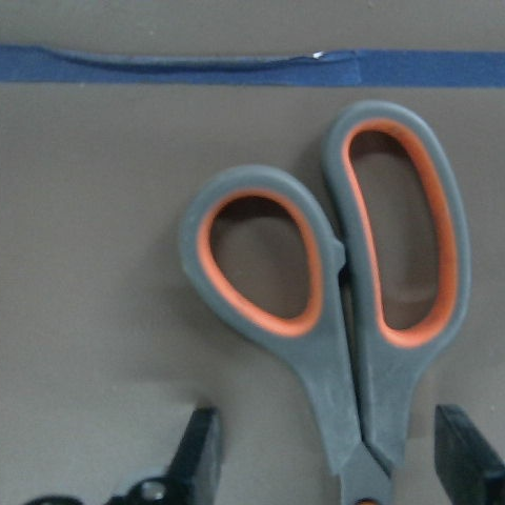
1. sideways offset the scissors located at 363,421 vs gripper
Right 10 millimeters.
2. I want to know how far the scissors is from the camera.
Around 142 millimeters.
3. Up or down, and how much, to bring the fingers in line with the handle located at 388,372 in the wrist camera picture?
Up 25 millimeters.
